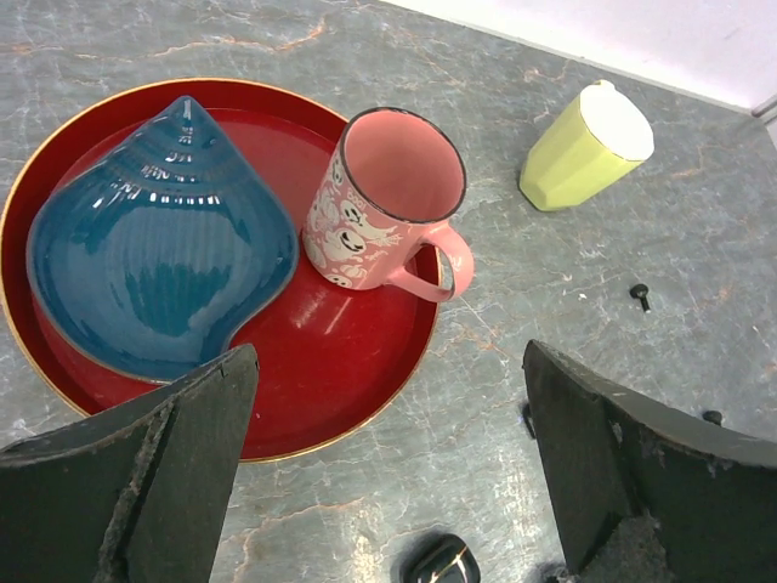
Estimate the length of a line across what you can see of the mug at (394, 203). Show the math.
Real size ~ 12.8 cm
Edges: (382, 285), (409, 112)
Size in the image = sqrt((409 - 382)**2 + (285 - 112)**2) = 175 px
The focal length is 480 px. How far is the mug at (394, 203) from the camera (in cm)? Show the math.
Distance from the camera = focal length * real size / size in the image = 480 * 12.8 / 175 = 35.1 cm
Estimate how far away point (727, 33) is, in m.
0.669
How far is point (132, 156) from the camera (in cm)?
32.8
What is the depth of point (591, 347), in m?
0.465
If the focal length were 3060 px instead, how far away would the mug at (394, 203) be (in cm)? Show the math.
Distance from the camera = focal length * real size / size in the image = 3060 * 12.8 / 175 = 223.8 cm
